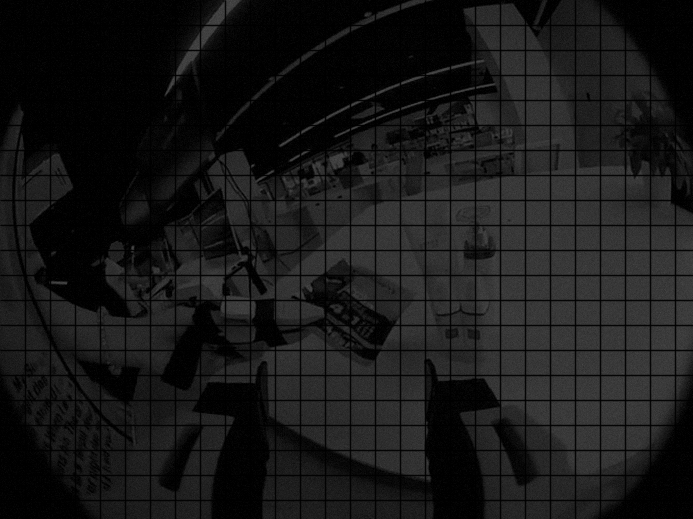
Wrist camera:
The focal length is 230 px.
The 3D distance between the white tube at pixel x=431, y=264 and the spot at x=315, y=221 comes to 309.2 centimeters.
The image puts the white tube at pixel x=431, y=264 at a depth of 25.1 centimeters.
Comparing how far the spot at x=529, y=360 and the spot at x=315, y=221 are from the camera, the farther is the spot at x=315, y=221.
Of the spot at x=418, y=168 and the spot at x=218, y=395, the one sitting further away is the spot at x=418, y=168.
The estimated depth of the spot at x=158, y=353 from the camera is 15.9 centimeters.
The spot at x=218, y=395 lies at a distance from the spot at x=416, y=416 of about 21.7 centimeters.
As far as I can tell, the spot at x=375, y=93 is 390.9 centimeters from the camera.
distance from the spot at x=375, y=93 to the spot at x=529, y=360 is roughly 519.9 centimeters
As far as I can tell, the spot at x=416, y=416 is 20.1 centimeters from the camera.
